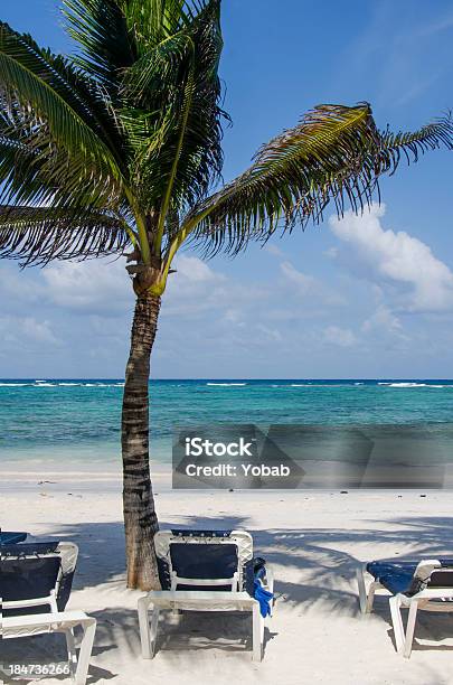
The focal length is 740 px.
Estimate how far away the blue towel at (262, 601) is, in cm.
510.2
